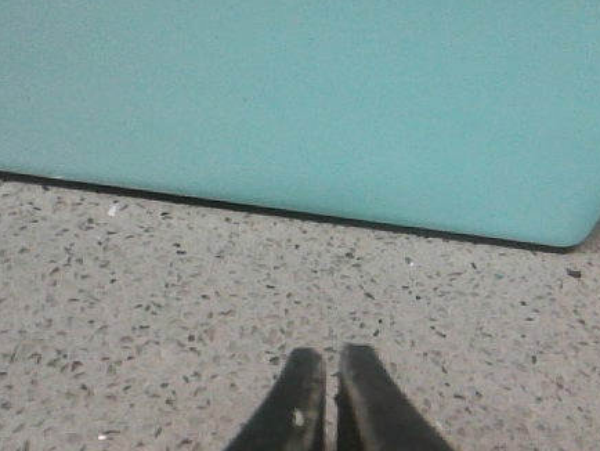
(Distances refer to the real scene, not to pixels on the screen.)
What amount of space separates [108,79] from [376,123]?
69mm

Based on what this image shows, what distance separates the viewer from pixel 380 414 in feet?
0.28

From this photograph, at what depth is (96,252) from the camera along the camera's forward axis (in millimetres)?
181

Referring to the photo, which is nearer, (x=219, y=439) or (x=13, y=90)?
(x=219, y=439)

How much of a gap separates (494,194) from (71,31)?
11.9 centimetres

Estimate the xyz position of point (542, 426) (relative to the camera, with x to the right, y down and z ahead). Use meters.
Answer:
(0.058, 0.048, 0.160)

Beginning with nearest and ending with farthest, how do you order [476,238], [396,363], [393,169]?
[396,363], [393,169], [476,238]

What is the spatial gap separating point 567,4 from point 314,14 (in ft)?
0.19

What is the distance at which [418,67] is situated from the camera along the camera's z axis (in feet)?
0.55

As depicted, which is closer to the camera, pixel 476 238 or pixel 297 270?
pixel 297 270

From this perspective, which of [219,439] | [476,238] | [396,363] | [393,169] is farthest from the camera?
[476,238]

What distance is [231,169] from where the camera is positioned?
19.2 cm

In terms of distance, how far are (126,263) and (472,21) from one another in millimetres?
105

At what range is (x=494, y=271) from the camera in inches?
7.89

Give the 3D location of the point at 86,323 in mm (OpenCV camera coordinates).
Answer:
(-50, 23, 164)

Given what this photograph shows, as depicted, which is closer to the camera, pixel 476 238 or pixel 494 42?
pixel 494 42

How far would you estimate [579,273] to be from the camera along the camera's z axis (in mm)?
206

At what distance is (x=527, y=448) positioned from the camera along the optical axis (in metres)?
0.15

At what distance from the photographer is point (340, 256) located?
7.67 inches

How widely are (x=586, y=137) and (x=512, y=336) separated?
5.6 cm

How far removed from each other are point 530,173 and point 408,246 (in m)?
0.04

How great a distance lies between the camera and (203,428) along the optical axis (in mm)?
147

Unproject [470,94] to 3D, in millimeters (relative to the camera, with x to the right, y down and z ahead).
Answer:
(43, -33, 171)
